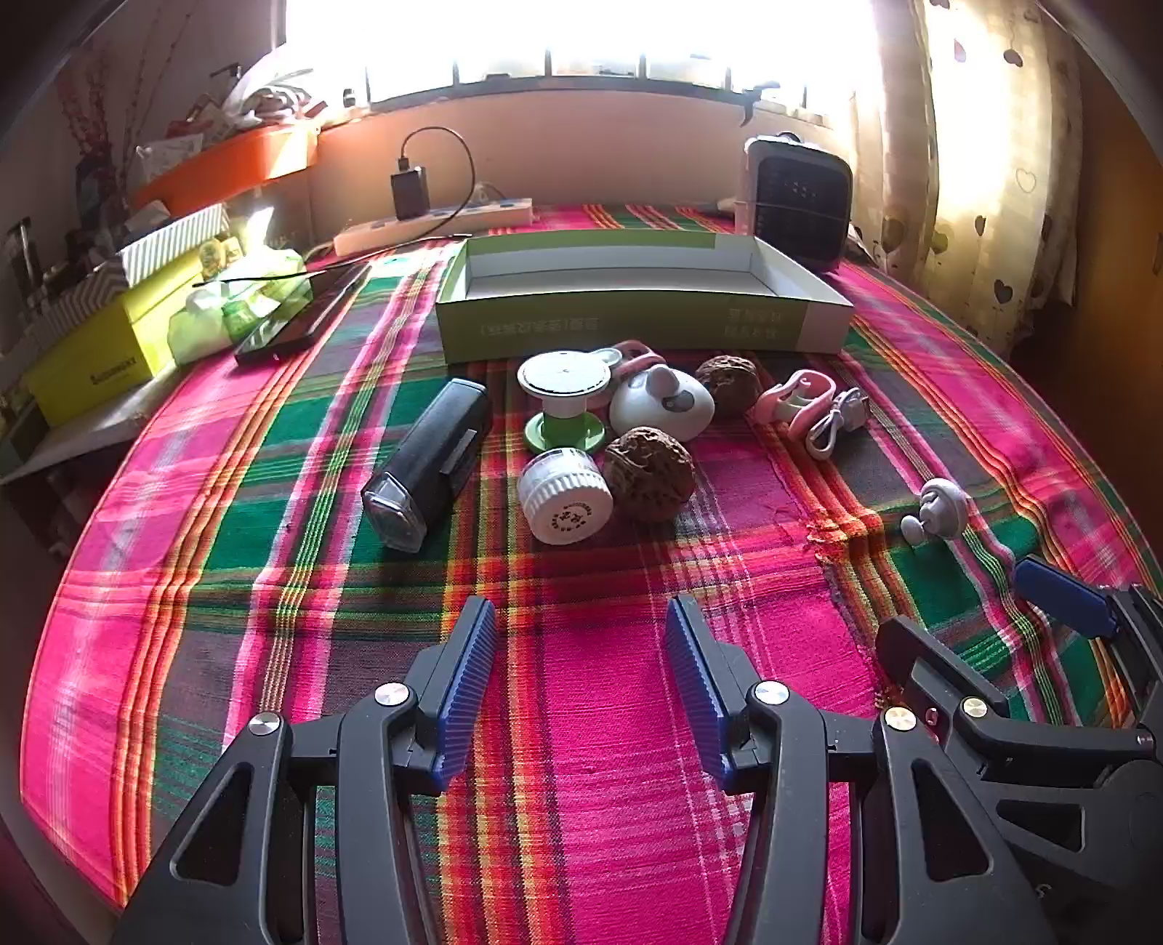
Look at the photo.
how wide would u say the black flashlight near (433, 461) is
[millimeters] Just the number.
26
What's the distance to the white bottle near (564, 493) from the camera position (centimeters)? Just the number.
12.8
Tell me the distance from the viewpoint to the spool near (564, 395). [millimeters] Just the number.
149
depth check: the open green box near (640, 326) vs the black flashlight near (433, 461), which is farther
open green box
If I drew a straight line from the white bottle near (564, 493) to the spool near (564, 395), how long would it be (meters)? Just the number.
0.040
